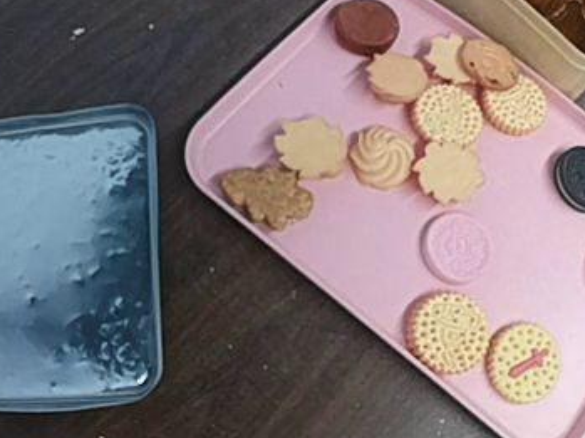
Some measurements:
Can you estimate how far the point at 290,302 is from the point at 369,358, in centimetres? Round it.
Roughly 6 cm.
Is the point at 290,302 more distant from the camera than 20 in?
No.
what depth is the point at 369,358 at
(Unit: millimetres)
Roughly 315 mm.
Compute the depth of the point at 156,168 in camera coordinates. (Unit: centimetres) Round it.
Roughly 35 cm.
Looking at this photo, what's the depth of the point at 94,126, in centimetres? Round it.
Roughly 35 cm.
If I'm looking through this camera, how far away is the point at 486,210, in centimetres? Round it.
Roughly 35 cm.
